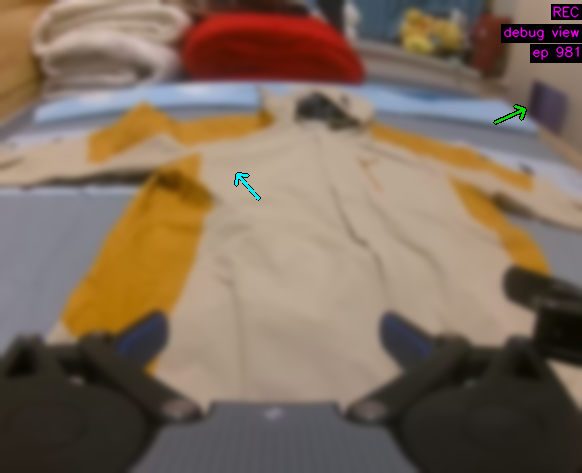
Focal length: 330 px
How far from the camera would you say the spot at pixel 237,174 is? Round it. 20in
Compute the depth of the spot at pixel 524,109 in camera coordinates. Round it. 50in
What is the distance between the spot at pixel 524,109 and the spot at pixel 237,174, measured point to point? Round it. 64in
